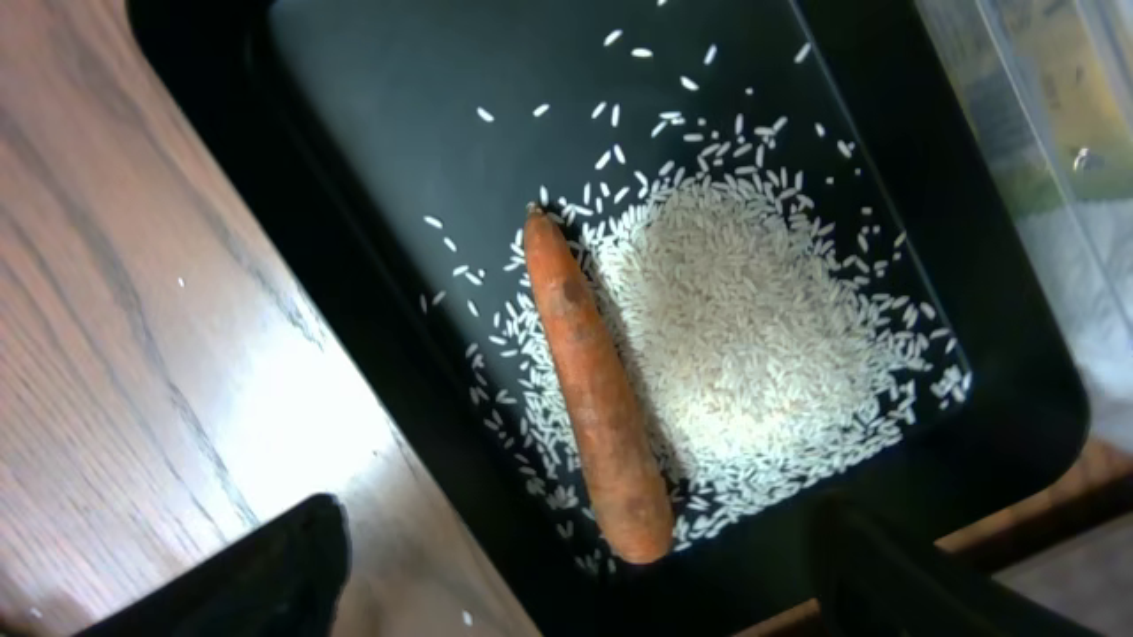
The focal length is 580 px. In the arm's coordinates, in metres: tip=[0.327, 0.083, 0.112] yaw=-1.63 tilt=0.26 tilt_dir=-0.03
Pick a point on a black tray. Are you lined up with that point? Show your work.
Black tray: at (978, 460)
Spot straight below the gripper: (570, 360)
Error right in the picture: about 0.142 m
Error up in the picture: about -0.034 m
Picture right, in the arm's axes = (cos(yaw), sin(yaw)) = (cos(-1.63), sin(-1.63)) = (-0.059, -0.998)
Picture up, in the arm's axes = (-sin(yaw), cos(yaw)) = (0.998, -0.059)
Move = error right * picture right + error up * picture up = 0.142 * (-0.059, -0.998) + (-0.034) * (0.998, -0.059) = (-0.042, -0.140) m
Target = tip + move = (0.327, 0.083) + (-0.042, -0.140) = (0.285, -0.057) m
Distance to move = sqrt((-0.042)^2 + (-0.140)^2) = 0.146 m
Lined up (within 0.02 m)? 0.146 >= 0.02, so no
